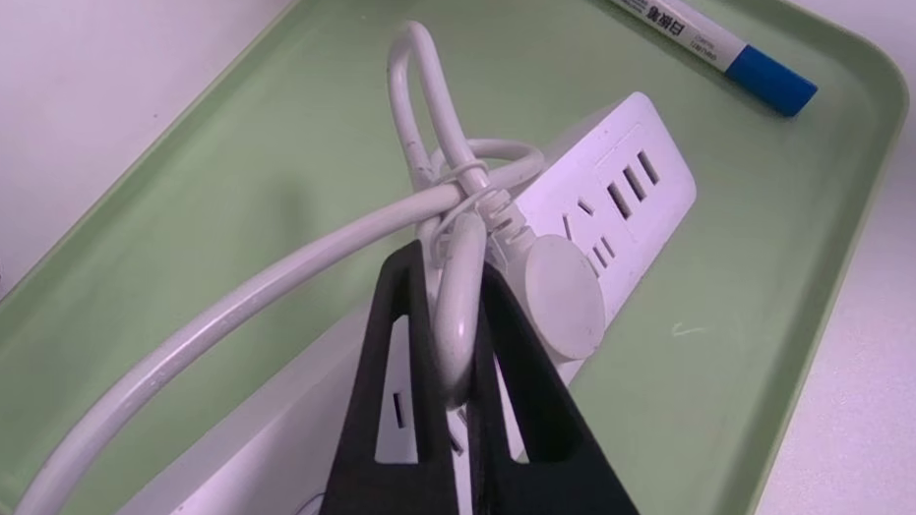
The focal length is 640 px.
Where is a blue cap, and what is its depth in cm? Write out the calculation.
Pixel: (768, 80)
Opposite edges: (735, 58), (805, 104)
Size in the image = sqrt((805 - 735)^2 + (104 - 58)^2) = 84 px
Actual size: about 3.8 cm
Depth = focal length * actual size / size in the image = 640 * 3.8 / 84 = 29.0 cm
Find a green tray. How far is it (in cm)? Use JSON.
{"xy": [274, 161], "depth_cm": 27.5}
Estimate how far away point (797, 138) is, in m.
0.295
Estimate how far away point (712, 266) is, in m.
0.267
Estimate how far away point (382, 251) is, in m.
0.260
